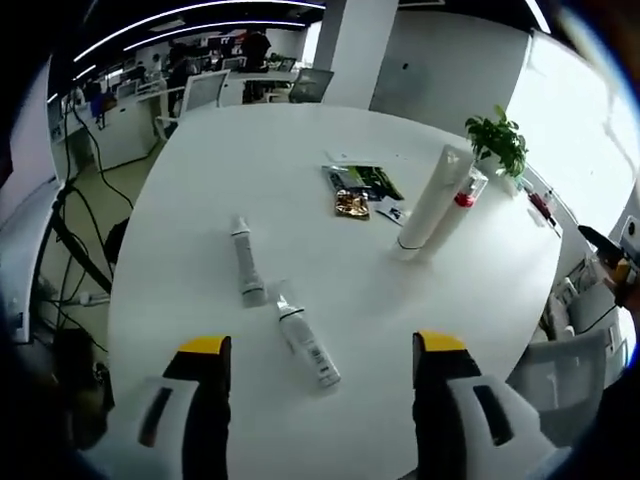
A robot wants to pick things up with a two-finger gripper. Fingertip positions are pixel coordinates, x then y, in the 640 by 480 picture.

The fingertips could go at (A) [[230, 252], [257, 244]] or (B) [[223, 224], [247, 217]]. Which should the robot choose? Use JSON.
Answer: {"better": "A", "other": "slips"}

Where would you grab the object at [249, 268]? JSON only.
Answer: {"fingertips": [[227, 254], [259, 247]]}

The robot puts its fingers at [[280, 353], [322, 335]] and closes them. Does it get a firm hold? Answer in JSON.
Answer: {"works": true}

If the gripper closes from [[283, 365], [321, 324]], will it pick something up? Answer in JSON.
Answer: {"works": true}

